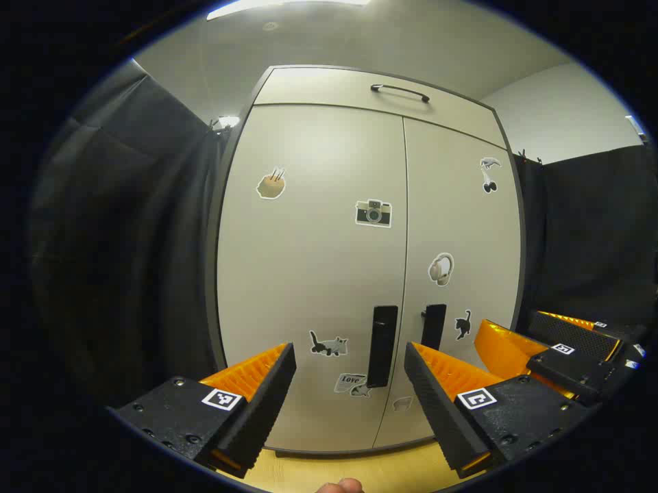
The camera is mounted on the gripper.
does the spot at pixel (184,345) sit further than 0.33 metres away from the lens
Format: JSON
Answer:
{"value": true}
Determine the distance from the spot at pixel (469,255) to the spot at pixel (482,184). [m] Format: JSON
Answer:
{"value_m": 0.133}
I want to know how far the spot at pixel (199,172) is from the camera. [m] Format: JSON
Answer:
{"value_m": 0.858}
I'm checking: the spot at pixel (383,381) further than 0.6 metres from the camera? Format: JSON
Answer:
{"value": false}
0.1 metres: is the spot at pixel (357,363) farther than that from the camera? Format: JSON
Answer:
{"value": true}
